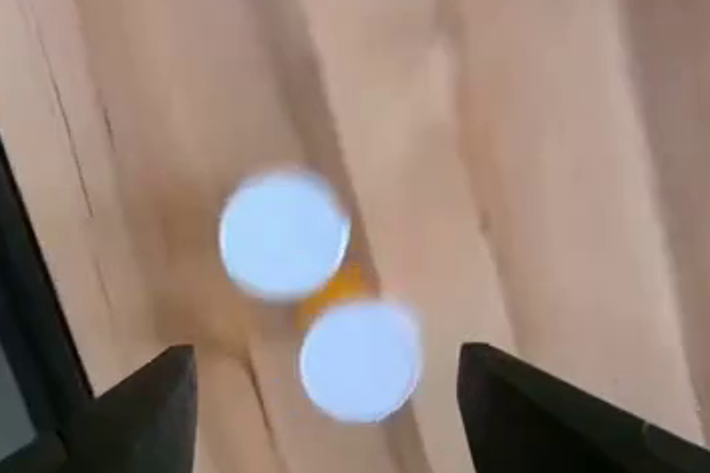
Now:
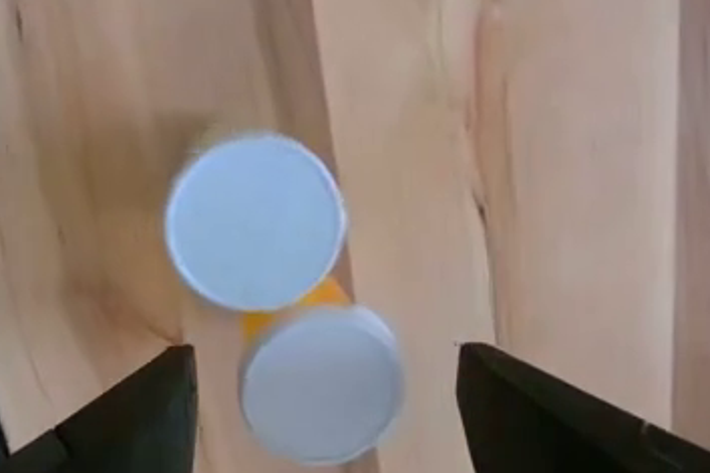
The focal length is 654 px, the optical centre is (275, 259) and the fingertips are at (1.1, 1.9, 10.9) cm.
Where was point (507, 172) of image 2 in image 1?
[502, 196]
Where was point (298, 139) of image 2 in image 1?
[316, 173]
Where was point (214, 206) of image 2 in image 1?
[252, 223]
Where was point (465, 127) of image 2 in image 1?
[460, 162]
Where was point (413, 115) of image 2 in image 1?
[415, 157]
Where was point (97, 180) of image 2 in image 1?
[172, 233]
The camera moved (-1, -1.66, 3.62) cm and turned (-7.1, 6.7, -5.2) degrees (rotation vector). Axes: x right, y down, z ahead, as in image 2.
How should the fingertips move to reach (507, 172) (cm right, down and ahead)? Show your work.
Same point in image 1: (502, 196)
Lens distortion: small
Without the rotation = (502, 196) rotated by (7.1, -6.7, 5.2) degrees = (431, 134)
Shift in x = 431 - 507 = -76 px
Pixels from centre = 431 - 275 = 156 px
Depth = (focal length · move right - pixels from centre · move ahead) / shift = (654 · (-1) - 156 · 3.62) / (-76) = (-654 - 564.72) / (-76) = -1218.72 / (-76) = 16.0 cm
Right of the camera = (x - centre x) · depth / focal length = (507 - 275) · 16.0 / 654 = 5.7 cm
Down from the camera = (y - centre y) · depth / focal length = (172 - 259) · 16.0 / 654 = -2.1 cm
From the fingertips = (right, down, depth) - fingertips = (5.7, -2.1, 16.0) - (1.1, 1.9, 10.9) = (4.6, -4.0, 5.1) cm
Between the fingers? no
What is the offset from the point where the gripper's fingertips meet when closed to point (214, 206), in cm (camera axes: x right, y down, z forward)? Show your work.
Same point in image 1: (252, 223)
Lens distortion: small
Without the rotation = (252, 223) rotated by (7.1, -6.7, 5.2) degrees = (181, 134)
Shift in y = 134 - 206 = -72 px
Pixels from centre = 134 - 259 = -125 px
Depth = (focal length · move down - pixels from centre · move ahead) / shift = (654 · (-1.66) - (-125) · 3.62) / (-72) = (-1085.64 - (-452.5)) / (-72) = -633.14 / (-72) = 8.8 cm
Right of the camera = (x - centre x) · depth / focal length = (214 - 275) · 8.8 / 654 = -0.8 cm
Down from the camera = (y - centre y) · depth / focal length = (206 - 259) · 8.8 / 654 = -0.7 cm
From the fingertips = (right, down, depth) - fingertips = (-0.8, -0.7, 8.8) - (1.1, 1.9, 10.9) = (-1.9, -2.6, -2.1) cm
Between the fingers? no
